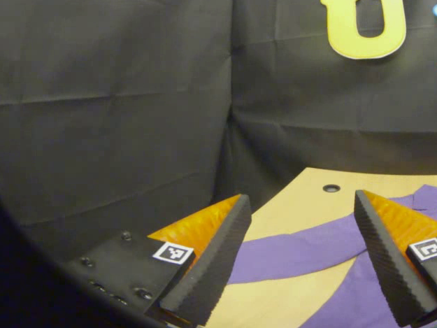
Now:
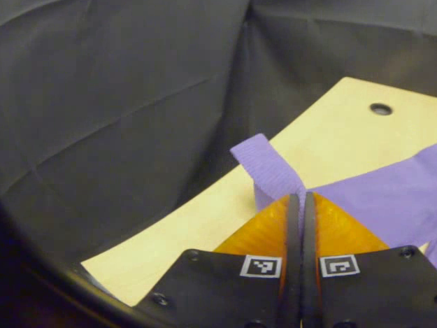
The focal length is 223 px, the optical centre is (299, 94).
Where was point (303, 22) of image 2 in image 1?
[272, 126]
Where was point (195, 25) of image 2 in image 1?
[190, 128]
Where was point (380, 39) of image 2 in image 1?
[329, 137]
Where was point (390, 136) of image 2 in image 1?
[337, 206]
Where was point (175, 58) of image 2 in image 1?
[176, 153]
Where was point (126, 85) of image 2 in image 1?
[141, 172]
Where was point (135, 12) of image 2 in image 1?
[146, 117]
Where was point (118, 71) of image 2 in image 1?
[135, 161]
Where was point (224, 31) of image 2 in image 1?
[211, 132]
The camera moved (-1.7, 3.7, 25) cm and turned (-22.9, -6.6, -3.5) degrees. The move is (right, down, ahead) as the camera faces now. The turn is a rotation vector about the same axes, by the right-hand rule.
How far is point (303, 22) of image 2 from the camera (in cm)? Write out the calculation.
Match in image 1: (272, 126)
Lens distortion: too large to triangulate
Depth by eye ≈ 71.7 cm
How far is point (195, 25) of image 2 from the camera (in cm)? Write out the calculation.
Match in image 1: (190, 128)
Lens distortion: too large to triangulate
Depth by eye ≈ 64.2 cm
